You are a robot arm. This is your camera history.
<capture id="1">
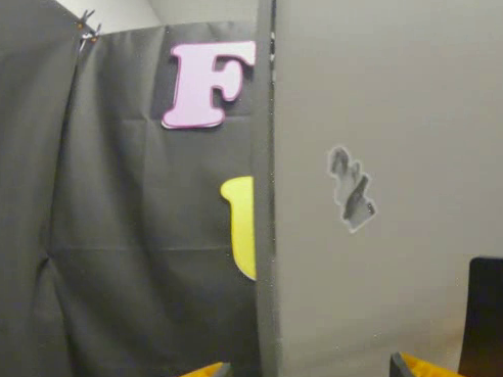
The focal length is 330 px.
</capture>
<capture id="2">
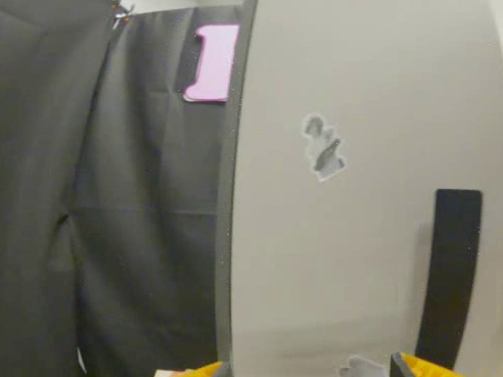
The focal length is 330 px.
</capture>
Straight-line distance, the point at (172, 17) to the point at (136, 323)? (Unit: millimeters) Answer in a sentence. In the real scene, the point at (172, 17) and the point at (136, 323) are separated by 1174 millimeters, point to point.
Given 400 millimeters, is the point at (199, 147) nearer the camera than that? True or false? False.
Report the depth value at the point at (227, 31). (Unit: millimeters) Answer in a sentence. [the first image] The distance between the camera and the point at (227, 31) comes out to 985 millimeters.
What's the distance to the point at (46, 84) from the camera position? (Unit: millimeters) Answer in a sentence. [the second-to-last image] The distance between the camera and the point at (46, 84) comes out to 814 millimeters.
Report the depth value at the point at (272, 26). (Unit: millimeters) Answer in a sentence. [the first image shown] The camera is separated from the point at (272, 26) by 328 millimeters.
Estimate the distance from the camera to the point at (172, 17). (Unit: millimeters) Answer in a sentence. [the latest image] The photo places the point at (172, 17) at a depth of 1032 millimeters.
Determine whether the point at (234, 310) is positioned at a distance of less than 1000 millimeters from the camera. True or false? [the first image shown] True.
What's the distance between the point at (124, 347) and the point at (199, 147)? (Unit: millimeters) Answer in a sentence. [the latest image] The vector from the point at (124, 347) to the point at (199, 147) has a length of 739 millimeters.
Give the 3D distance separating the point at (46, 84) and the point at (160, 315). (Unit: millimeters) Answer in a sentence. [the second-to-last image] Measured in 3D, the distance from the point at (46, 84) to the point at (160, 315) is 839 millimeters.
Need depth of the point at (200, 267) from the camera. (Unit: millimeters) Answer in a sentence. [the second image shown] The camera is separated from the point at (200, 267) by 889 millimeters.
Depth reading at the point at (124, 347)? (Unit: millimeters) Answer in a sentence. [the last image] The scene depth at the point at (124, 347) is 854 millimeters.
